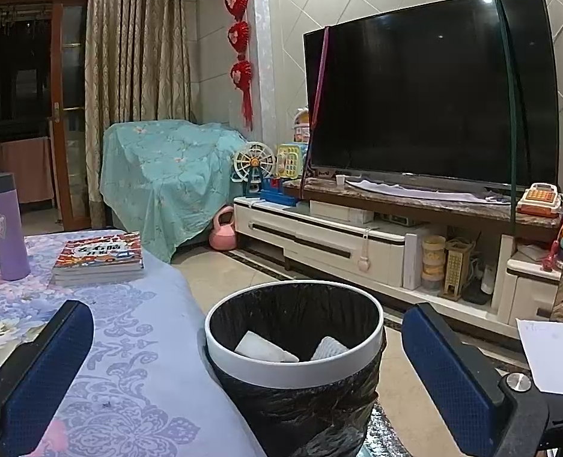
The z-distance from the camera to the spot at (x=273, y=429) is 0.32 meters.
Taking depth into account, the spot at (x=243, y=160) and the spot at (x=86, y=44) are 1.59 meters apart.
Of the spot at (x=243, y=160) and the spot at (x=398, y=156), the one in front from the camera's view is the spot at (x=398, y=156).
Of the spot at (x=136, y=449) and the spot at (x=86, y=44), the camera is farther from the spot at (x=86, y=44).
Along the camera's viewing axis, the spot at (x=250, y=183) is 2.17 meters out.
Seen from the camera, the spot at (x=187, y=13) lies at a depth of 2.74 meters.
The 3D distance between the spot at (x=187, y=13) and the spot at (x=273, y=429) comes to 3.27 meters.
